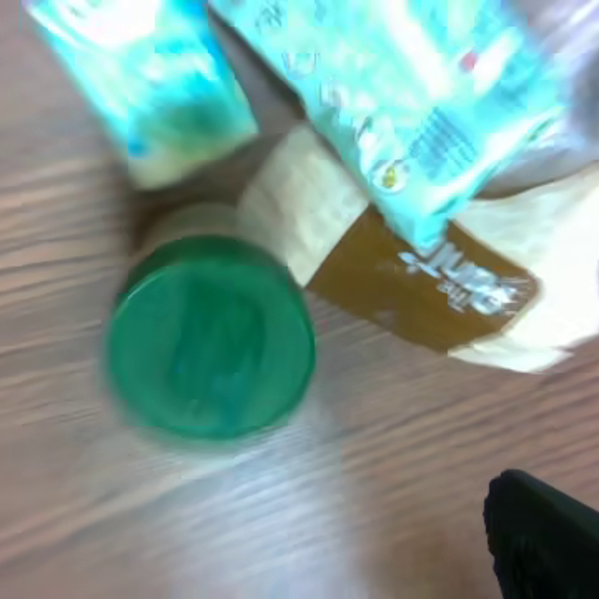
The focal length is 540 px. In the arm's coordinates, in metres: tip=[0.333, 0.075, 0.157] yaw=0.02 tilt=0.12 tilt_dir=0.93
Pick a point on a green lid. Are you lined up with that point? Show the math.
Green lid: at (210, 333)
Going straight down, the gripper lands at: (212, 323)
Error right in the picture ≈ -0.001 m
Error up in the picture ≈ -0.004 m
Picture right, in the arm's axes = (cos(yaw), sin(yaw)) = (cos(0.02), sin(0.02)) = (1.000, 0.020)
Picture up, in the arm's axes = (-sin(yaw), cos(yaw)) = (-0.020, 1.000)
Move = error right × picture right + error up × picture up = -0.001 × (1.000, 0.020) + (-0.004) × (-0.020, 1.000) = (-0.001, -0.004) m
New position = tip + move = (0.333, 0.075) + (-0.001, -0.004) = (0.332, 0.071) m
Distance to move = √((-0.001)² + (-0.004)²) = 0.004 m
Lined up (within 0.02 m)? 0.004 < 0.02, so yes
